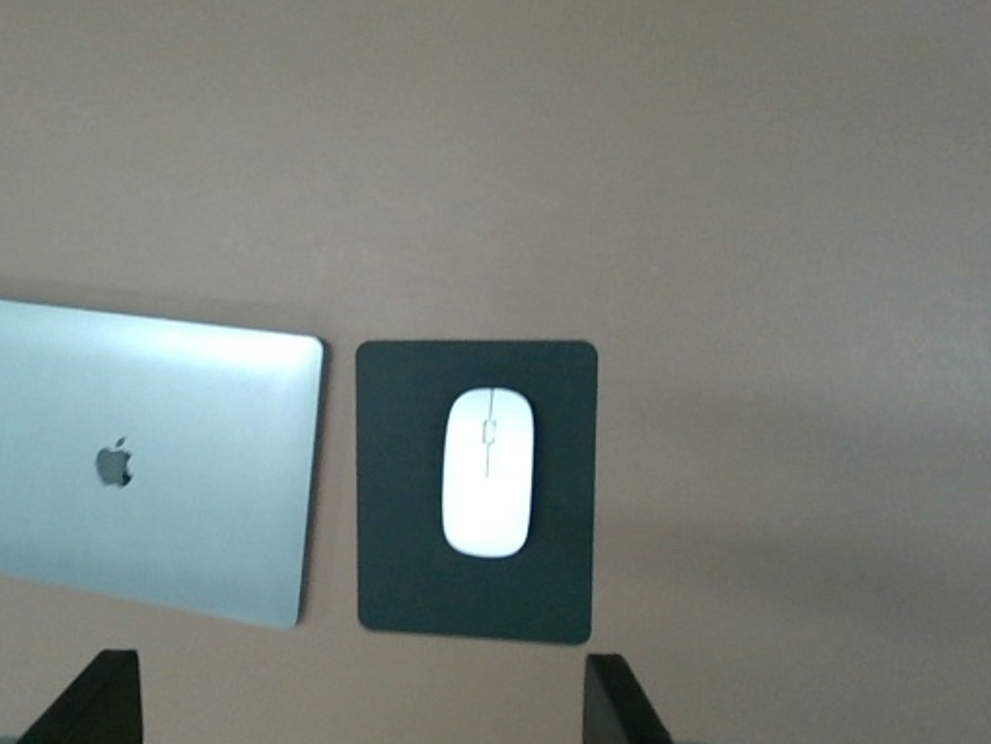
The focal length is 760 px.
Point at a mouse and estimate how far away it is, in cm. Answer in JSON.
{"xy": [487, 462], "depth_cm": 50.2}
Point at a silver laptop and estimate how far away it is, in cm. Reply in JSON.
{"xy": [123, 456], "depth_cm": 55.7}
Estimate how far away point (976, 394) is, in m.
0.46
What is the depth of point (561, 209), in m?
0.49
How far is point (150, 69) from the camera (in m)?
0.54
